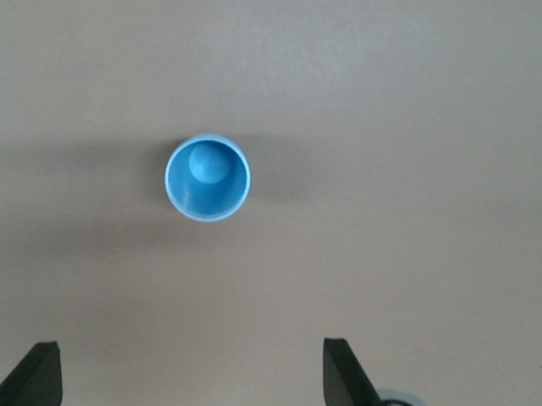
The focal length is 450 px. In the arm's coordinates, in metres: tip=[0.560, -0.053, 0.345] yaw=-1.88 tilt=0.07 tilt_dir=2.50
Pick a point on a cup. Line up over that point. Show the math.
Cup: pixel (207, 171)
Where the gripper would land: (215, 182)
Offset right in the image ≈ -0.009 m
Offset up in the image ≈ 0.012 m
Image right, in the arm's axes = (cos(yaw), sin(yaw)) = (cos(-1.88), sin(-1.88)) = (-0.304, -0.953)
Image up, in the arm's axes = (-sin(yaw), cos(yaw)) = (0.953, -0.304)
Move = offset right × image right + offset up × image up = -0.009 × (-0.304, -0.953) + 0.012 × (0.953, -0.304) = (0.014, 0.005) m
New position = tip + move = (0.560, -0.053) + (0.014, 0.005) = (0.574, -0.048) m
Length of the move = √(0.014² + 0.005²) = 0.015 m
Lined up before the move (within 0.02 m)? 0.015 < 0.02, so yes
